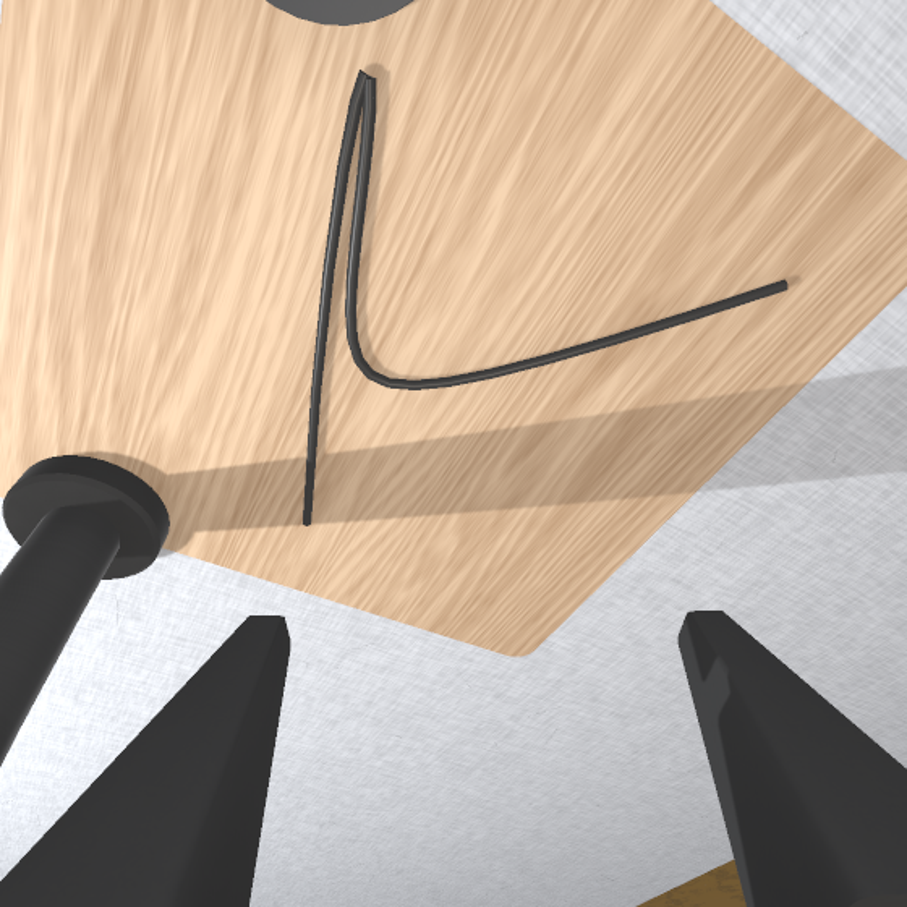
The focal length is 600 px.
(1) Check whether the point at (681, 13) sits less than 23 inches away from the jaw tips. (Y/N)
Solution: Y.
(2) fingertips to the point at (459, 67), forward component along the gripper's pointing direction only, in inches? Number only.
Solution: 8.0
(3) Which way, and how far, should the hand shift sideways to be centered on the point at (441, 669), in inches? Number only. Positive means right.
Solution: -0.6
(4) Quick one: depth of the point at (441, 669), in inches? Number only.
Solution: 19.5
